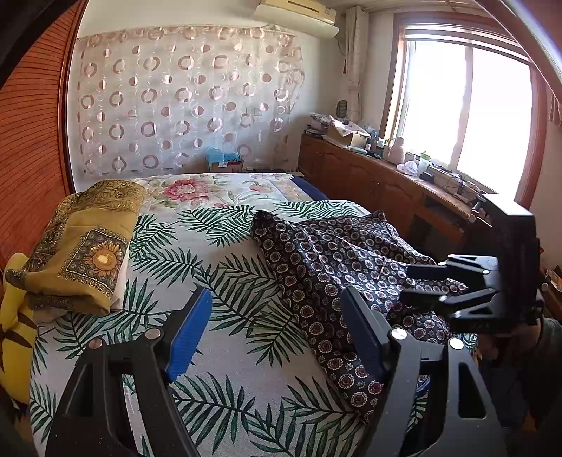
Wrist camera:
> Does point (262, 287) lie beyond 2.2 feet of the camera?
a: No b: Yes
a
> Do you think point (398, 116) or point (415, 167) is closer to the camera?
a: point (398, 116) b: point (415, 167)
b
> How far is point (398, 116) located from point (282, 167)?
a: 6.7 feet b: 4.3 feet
b
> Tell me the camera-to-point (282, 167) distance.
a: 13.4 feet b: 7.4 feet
b
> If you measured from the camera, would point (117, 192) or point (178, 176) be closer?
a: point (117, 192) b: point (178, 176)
a
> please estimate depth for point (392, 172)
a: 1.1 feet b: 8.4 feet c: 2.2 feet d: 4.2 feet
d
